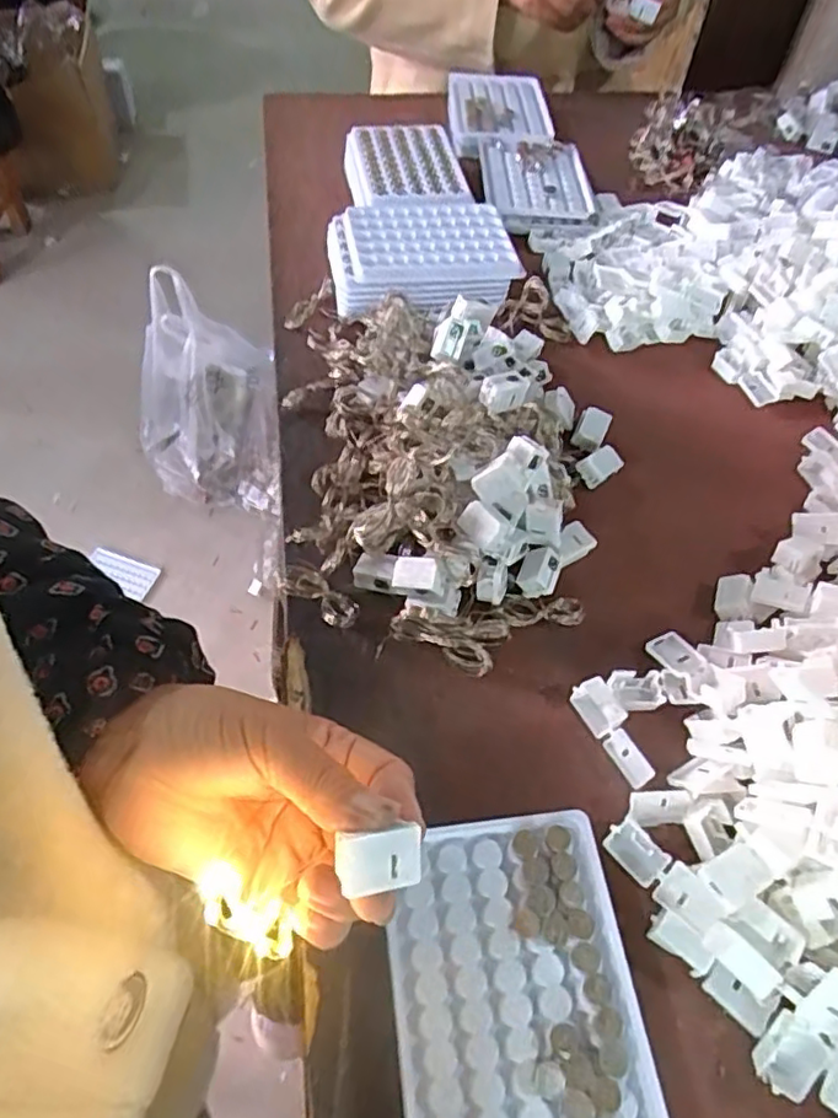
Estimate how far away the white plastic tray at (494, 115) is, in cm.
71.2
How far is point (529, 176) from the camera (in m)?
0.636
